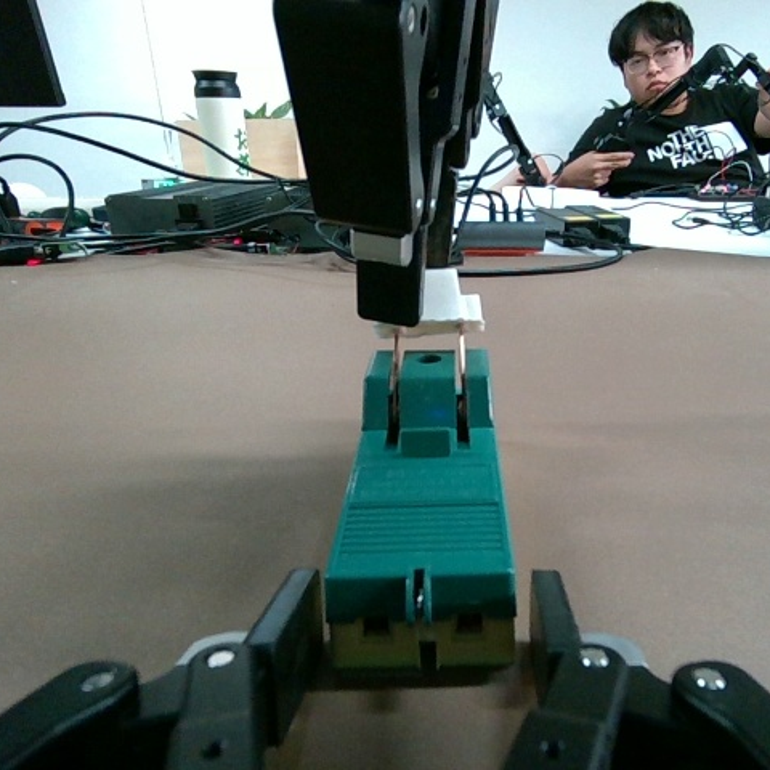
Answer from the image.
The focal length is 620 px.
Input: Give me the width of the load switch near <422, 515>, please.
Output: 4.3 cm.
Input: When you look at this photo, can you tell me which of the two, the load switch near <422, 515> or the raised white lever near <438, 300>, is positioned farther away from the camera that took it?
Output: The raised white lever.
